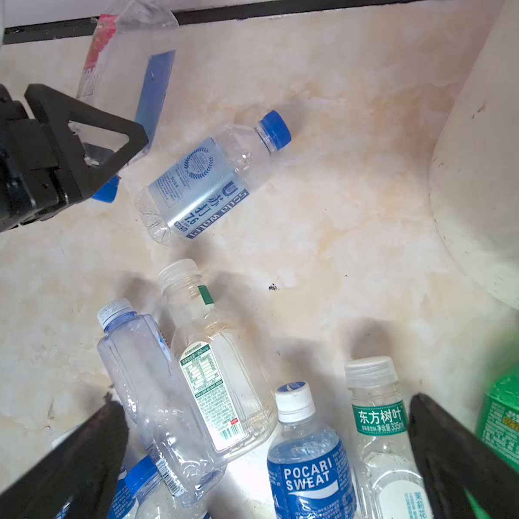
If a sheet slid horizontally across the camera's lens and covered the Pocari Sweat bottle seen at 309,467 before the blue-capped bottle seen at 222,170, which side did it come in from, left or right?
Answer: right
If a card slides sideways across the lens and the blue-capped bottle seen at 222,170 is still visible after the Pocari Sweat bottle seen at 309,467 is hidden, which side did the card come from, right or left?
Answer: right
